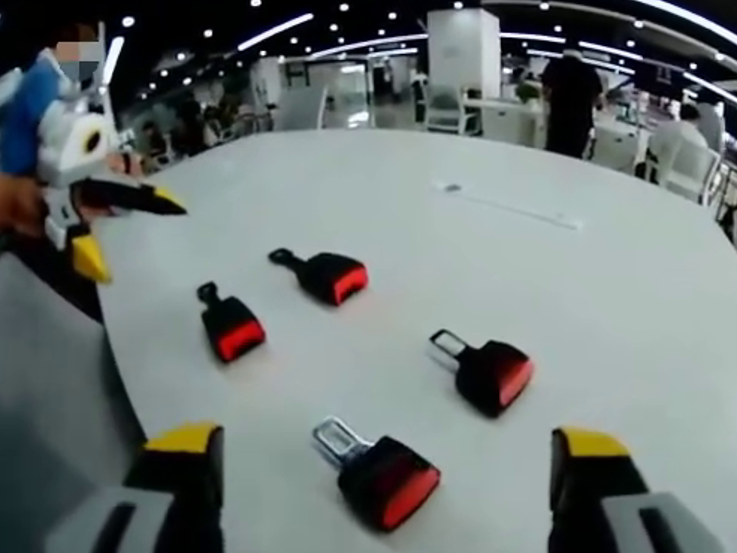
farthest of pixel (x=506, y=476) and pixel (x=547, y=130) = pixel (x=547, y=130)
range pixel (x=547, y=130) to pixel (x=506, y=476) (centimetres) = 283.9
measured distance pixel (x=440, y=366) to pixel (x=464, y=493) (centimetres) = 10.9
pixel (x=495, y=525) depth (centimetres) = 13.7
depth of pixel (x=440, y=366) (centimetres) = 24.8
depth to pixel (x=428, y=87) (centimetres) = 298.4
distance pixel (x=308, y=365) to pixel (x=428, y=87) (centimetres) = 354.9
viewer distance to pixel (x=464, y=493) (centimetres) = 15.9
